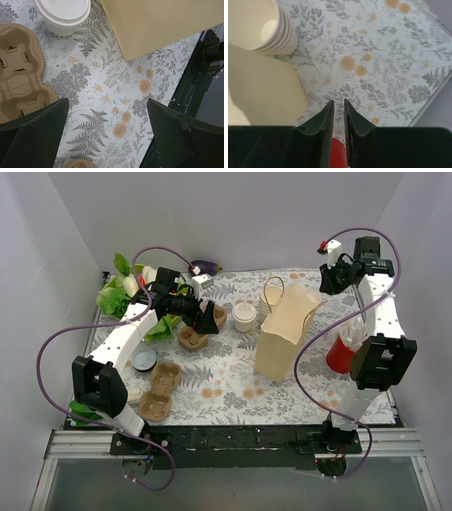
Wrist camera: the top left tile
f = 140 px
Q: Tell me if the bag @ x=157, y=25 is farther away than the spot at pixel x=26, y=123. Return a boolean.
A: True
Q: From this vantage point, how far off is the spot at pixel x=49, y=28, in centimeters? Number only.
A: 27.6
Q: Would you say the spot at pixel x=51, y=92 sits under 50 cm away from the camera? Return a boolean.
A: True
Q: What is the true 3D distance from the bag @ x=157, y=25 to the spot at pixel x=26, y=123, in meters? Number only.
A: 0.284
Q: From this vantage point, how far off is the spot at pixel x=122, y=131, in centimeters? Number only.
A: 38.0
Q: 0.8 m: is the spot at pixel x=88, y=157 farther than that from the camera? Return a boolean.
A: False
